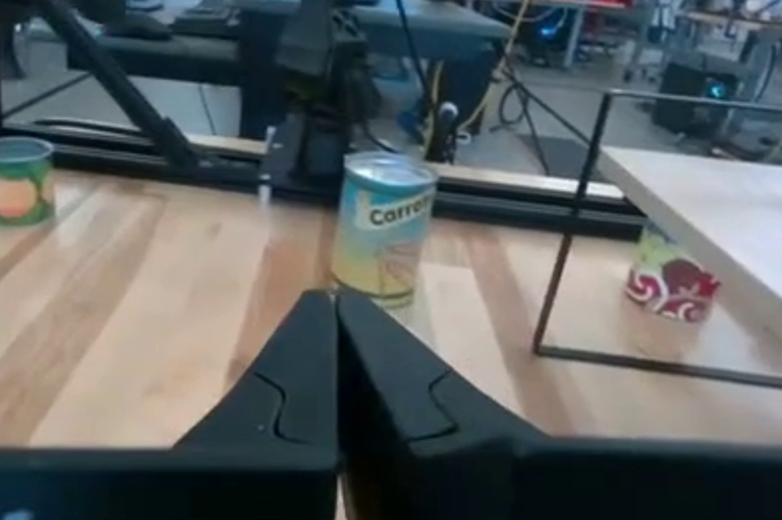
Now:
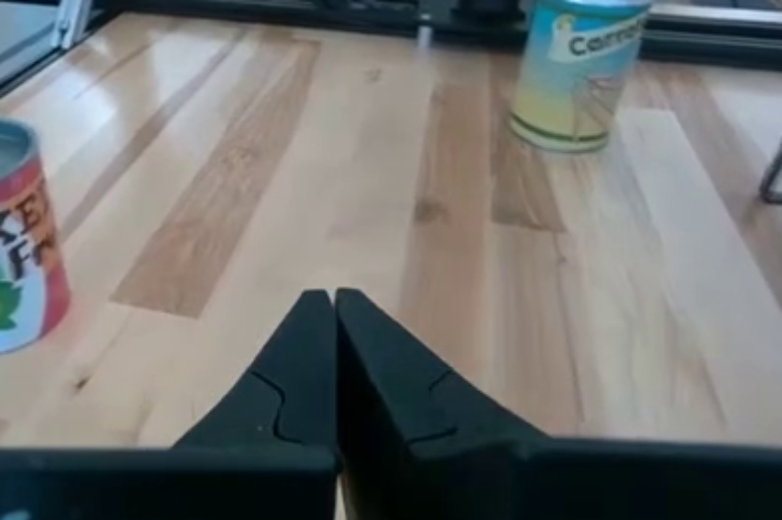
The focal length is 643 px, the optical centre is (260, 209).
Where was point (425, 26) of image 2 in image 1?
[265, 185]
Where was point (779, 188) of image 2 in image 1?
[545, 341]
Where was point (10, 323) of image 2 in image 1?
out of view
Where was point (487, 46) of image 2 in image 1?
[321, 204]
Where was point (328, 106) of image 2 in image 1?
[165, 260]
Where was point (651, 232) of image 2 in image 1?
hidden
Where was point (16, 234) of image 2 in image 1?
out of view
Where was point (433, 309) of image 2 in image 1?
hidden
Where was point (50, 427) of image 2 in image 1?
out of view
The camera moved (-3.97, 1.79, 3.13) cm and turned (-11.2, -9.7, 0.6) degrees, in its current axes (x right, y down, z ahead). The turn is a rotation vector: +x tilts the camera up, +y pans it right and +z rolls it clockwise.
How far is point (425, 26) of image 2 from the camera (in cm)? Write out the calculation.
Match in image 1: (265, 185)
Lens distortion: small
With the camera's turn undone = (265, 185) rotated by (11.2, 9.7, -0.6) degrees = (376, 54)
Disparity in x = 376 - 425 = -49 px
Pixels from centre = 376 - 260 = 116 px
Depth = (focal length * move right - pixels from centre * move ahead) / disparity = (643 * (-3.97) - 116 * 3.13) / (-49) = (-2552.71 - 363.08) / (-49) = -2915.79 / (-49) = 59.5 cm
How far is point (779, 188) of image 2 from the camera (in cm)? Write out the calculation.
Match in image 1: (545, 341)
Lens distortion: small
With the camera's turn undone = (545, 341) rotated by (11.2, 9.7, -0.6) degrees = (680, 216)
Disparity in x = 680 - 779 = -99 px
Pixels from centre = 680 - 260 = 420 px
Depth = (focal length * move right - pixels from centre * move ahead) / disparity = (643 * (-3.97) - 420 * 3.13) / (-99) = (-2552.71 - 1314.6) / (-99) = -3867.31 / (-99) = 39.1 cm
